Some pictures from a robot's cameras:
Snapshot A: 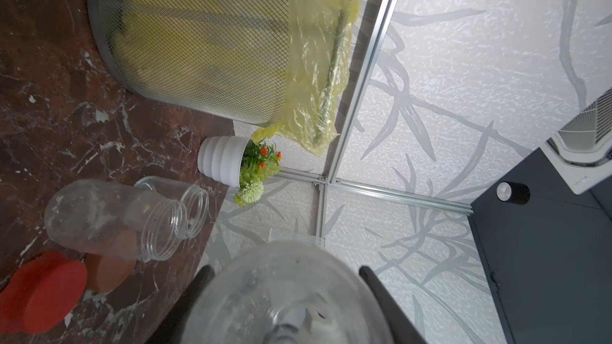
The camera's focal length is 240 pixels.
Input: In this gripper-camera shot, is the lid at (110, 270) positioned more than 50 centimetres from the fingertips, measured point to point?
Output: No.
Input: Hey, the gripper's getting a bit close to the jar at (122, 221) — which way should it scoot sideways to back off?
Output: Right.
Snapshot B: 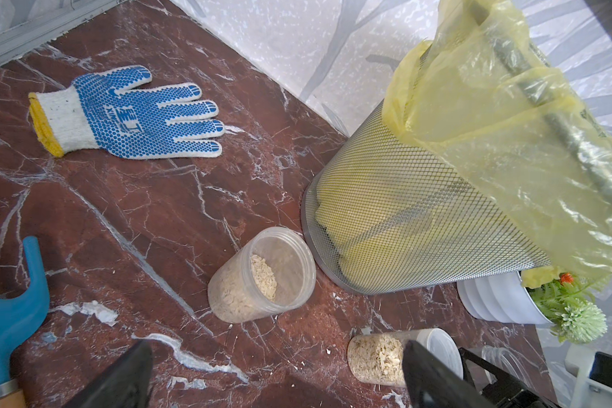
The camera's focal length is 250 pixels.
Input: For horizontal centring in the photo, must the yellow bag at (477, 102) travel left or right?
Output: Left.
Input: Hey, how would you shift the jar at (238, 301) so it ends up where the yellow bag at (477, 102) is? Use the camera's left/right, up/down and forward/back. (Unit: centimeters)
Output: 16.2 centimetres right, 13.7 centimetres up, 5.5 centimetres back.
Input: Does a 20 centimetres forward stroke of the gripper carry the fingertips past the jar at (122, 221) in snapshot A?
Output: Yes.
